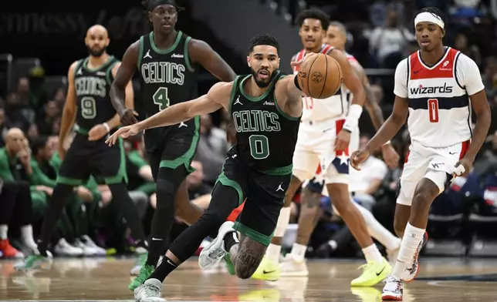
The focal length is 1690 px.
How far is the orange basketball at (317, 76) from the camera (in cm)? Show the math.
Edges: (296, 75), (342, 75)
Real span ≈ 29.2 cm
Span in pixels = 342 - 296 = 46 px
Distance = focal length * real span / span in pixels = 1690 * 29.2 / 46 = 1072.8 cm
